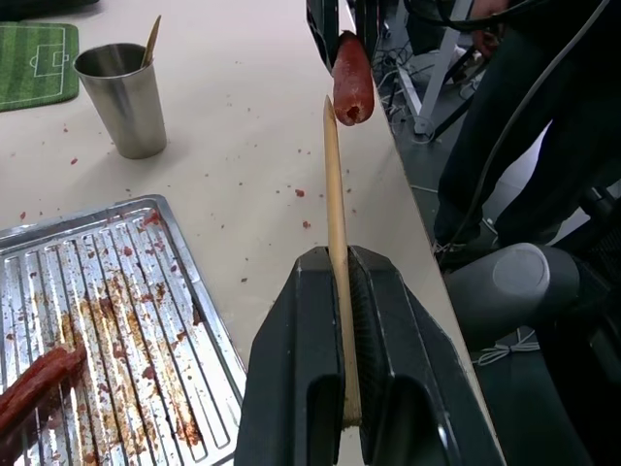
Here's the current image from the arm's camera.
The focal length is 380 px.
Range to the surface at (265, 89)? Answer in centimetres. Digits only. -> 43.8
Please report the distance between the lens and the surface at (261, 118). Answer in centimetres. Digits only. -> 40.2
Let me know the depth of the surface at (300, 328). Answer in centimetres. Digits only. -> 6.5
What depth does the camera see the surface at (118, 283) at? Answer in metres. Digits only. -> 0.257
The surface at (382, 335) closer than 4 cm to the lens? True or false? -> False.
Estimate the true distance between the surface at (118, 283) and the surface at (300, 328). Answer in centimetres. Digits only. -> 23.1
